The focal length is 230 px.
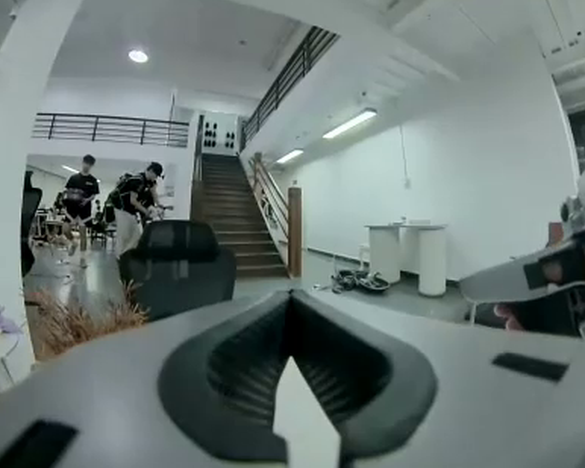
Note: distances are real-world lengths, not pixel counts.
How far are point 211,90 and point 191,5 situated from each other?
2.695m

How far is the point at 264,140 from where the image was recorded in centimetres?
438.7

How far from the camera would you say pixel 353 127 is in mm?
3730

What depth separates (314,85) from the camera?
2.508 meters

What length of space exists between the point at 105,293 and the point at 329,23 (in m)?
3.428

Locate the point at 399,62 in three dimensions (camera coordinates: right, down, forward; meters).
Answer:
(1.256, -1.885, 1.990)

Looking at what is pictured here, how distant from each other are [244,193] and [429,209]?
133.07 inches

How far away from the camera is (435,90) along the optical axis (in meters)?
2.222

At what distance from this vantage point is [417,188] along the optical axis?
9.030ft

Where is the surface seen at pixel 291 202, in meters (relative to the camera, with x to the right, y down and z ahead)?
(-0.010, -0.444, 3.198)

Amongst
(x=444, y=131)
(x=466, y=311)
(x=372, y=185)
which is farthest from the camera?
(x=372, y=185)

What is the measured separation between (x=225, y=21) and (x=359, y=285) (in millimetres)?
5847

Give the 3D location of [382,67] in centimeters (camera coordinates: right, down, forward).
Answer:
(108.3, -188.4, 209.5)

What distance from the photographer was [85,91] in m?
4.312

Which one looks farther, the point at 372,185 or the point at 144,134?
the point at 144,134

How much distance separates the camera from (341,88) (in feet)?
7.852

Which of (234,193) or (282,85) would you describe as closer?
(282,85)

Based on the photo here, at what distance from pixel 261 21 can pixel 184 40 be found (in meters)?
2.050

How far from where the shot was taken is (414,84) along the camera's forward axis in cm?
246.0

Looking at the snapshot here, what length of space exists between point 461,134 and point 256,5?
8.085 ft

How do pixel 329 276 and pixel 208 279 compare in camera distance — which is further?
pixel 329 276

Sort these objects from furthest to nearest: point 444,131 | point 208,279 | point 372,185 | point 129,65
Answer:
point 129,65
point 372,185
point 444,131
point 208,279

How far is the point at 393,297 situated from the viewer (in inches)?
92.05
